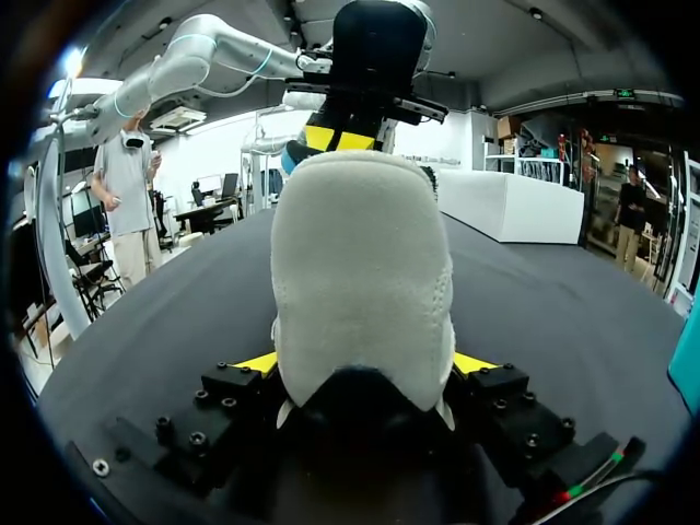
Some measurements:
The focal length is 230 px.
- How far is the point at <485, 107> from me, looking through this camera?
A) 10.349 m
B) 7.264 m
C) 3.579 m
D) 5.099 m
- C
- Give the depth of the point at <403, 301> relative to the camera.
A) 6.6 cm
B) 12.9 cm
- A
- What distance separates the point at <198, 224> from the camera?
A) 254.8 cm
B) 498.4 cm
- A
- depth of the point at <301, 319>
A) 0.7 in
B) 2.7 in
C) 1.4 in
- B
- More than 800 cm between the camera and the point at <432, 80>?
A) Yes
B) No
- B
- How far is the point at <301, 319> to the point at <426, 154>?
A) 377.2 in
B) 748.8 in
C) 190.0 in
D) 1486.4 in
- C
